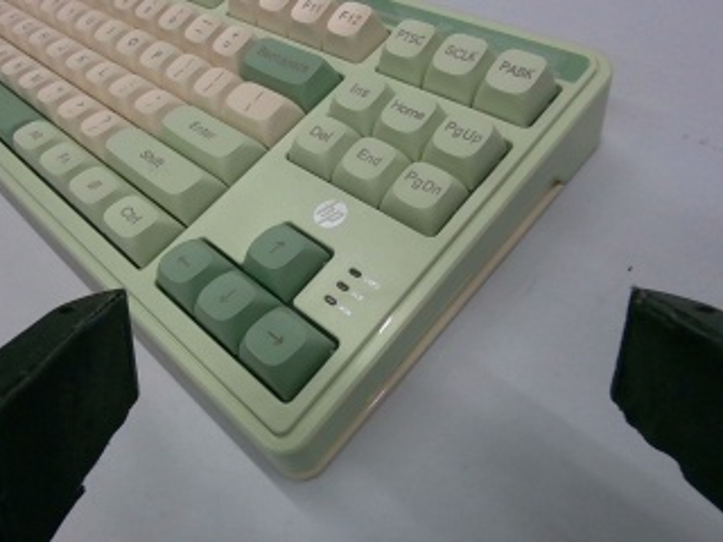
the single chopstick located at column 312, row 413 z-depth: Single chopstick not found.
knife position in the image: Can't see any knife.
